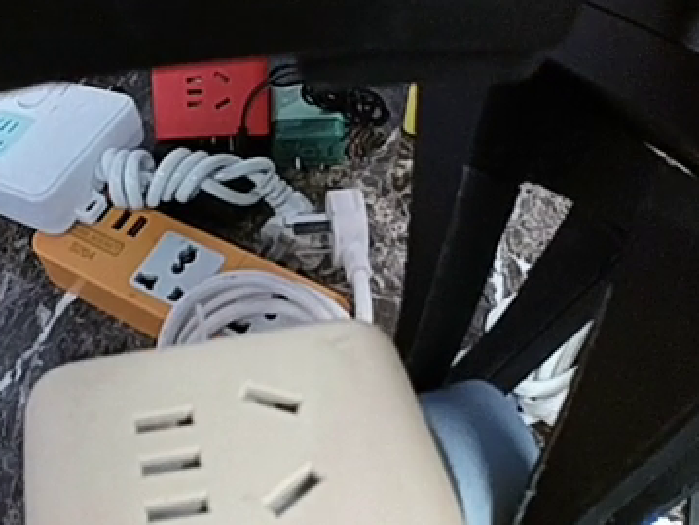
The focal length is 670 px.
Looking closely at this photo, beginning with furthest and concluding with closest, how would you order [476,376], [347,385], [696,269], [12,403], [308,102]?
[308,102] > [12,403] > [476,376] > [347,385] > [696,269]

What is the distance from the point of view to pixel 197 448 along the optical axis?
3.21 inches

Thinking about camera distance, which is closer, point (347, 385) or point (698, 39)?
point (698, 39)

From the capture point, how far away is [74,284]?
308 mm

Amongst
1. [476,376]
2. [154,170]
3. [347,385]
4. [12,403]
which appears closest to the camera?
[347,385]

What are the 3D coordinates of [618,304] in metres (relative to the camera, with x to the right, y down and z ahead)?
(0.029, 0.004, 0.069)

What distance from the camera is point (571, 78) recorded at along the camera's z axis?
0.077 meters

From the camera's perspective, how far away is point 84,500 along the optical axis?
74mm

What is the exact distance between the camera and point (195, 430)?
0.084 meters

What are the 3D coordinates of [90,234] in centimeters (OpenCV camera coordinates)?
(-12.5, -1.5, 30.8)

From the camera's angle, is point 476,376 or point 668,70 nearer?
point 668,70

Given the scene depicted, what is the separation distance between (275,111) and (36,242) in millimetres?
144

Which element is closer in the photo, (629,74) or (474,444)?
(629,74)

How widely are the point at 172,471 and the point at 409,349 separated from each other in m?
0.046

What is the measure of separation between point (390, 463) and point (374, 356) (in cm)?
1.8

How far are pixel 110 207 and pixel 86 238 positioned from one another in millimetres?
22

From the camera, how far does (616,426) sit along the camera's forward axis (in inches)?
2.80

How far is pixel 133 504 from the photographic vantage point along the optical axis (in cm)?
7.4

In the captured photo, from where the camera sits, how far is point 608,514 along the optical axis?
80mm

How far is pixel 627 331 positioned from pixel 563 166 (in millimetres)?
33

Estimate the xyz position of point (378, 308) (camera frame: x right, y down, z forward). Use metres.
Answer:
(0.014, 0.023, 0.331)

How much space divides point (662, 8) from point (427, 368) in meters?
0.070

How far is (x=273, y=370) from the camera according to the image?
3.63 inches
